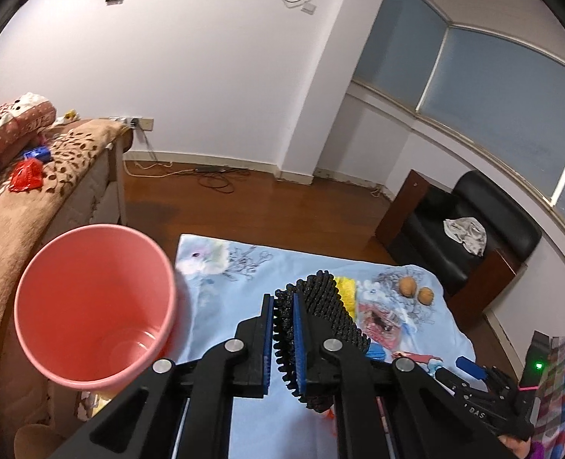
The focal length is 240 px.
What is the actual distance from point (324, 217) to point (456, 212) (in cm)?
98.2

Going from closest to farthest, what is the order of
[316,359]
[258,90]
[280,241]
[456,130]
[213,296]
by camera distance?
[316,359], [213,296], [280,241], [258,90], [456,130]

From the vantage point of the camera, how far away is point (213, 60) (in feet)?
3.903

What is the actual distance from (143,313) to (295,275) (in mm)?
278

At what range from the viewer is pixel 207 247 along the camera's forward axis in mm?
334

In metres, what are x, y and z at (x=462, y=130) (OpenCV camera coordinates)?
(1.568, -0.887, 1.468)

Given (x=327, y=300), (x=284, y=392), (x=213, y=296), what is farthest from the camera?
(x=213, y=296)

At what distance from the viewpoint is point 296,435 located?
172 mm

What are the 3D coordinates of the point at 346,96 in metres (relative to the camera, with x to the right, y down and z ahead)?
(0.533, -1.114, 1.681)

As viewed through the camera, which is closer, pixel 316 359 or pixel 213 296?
pixel 316 359

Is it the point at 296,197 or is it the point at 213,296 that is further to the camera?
the point at 296,197

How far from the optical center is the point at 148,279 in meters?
0.291

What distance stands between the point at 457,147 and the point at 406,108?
638mm

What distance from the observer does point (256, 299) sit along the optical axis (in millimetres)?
302

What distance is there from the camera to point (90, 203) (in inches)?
20.41

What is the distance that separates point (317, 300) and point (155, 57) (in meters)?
1.688

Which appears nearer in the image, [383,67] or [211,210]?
[211,210]

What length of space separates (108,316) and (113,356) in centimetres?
7.6

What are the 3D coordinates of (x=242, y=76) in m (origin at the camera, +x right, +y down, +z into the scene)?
(-0.269, -1.025, 1.318)

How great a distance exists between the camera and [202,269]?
30.2 cm

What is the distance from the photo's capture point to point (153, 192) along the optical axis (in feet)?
4.038

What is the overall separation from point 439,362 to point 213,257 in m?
0.383

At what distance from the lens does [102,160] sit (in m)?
0.569
